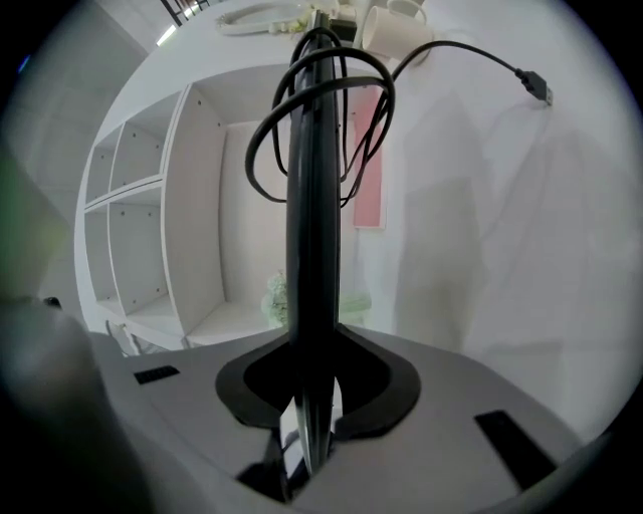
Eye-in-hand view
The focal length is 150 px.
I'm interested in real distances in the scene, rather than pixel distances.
Euclidean distance the spot at <407, 262> to the spot at <417, 335> ... 117 mm
larger camera distance the spot at <223, 244> or the spot at <204, 199> ... the spot at <223, 244>
the spot at <417, 335> or the spot at <407, 262> in front ... the spot at <417, 335>
shallower of the spot at <205, 332> and the spot at <355, 283> ... the spot at <205, 332>
direct distance the spot at <204, 199>–the spot at <205, 332> ... 390 mm
distance camera to the spot at <371, 171> ... 349 mm
d(the spot at <371, 171>, the spot at <223, 244>) ... 533 mm
